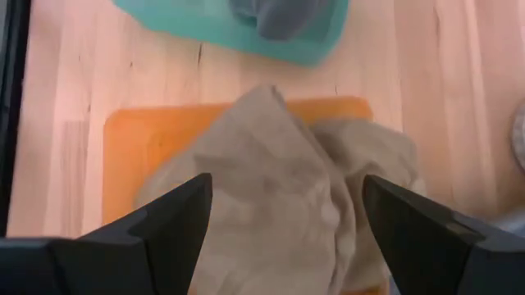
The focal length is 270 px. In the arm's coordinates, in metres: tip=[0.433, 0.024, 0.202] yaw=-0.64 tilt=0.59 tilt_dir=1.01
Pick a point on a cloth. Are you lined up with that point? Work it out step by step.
Cloth: at (290, 245)
Where the gripper would land: (281, 198)
Error right in the picture ≈ 0.005 m
Error up in the picture ≈ -0.029 m
Picture right, in the arm's axes = (cos(yaw), sin(yaw)) = (cos(-0.64), sin(-0.64)) = (0.802, -0.597)
Picture up, in the arm's axes = (-sin(yaw), cos(yaw)) = (0.597, 0.802)
Move = error right · picture right + error up · picture up = 0.005 · (0.802, -0.597) + (-0.029) · (0.597, 0.802) = (-0.013, -0.026) m
New position = tip + move = (0.433, 0.024) + (-0.013, -0.026) = (0.420, -0.002) m
Distance to move = √((-0.013)² + (-0.026)²) = 0.029 m
Lined up (within 0.02 m)? 0.029 ≥ 0.02, so no
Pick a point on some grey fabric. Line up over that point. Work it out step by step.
Grey fabric: at (283, 15)
Where the gripper would land: (281, 198)
Error right in the picture ≈ 0.004 m
Error up in the picture ≈ 0.159 m
Picture right, in the arm's axes = (cos(yaw), sin(yaw)) = (cos(-0.64), sin(-0.64)) = (0.802, -0.597)
Picture up, in the arm's axes = (-sin(yaw), cos(yaw)) = (0.597, 0.802)
Move = error right · picture right + error up · picture up = 0.004 · (0.802, -0.597) + 0.159 · (0.597, 0.802) = (0.098, 0.125) m
New position = tip + move = (0.433, 0.024) + (0.098, 0.125) = (0.531, 0.149) m
Distance to move = √(0.098² + 0.125²) = 0.159 m
Lined up before the move (within 0.02 m)? 0.159 ≥ 0.02, so no
